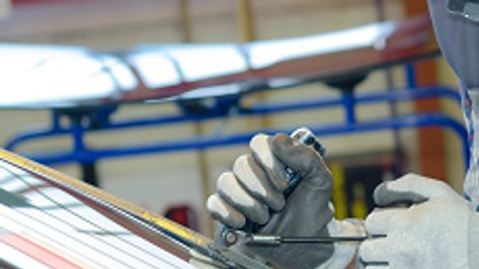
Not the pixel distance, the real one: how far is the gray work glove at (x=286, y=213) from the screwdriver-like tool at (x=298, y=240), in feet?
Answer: Approximately 0.3 ft.
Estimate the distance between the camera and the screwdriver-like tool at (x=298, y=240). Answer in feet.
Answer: Roughly 5.8 ft from the viewpoint.
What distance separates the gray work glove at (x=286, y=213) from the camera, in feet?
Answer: I'd estimate 6.1 ft.
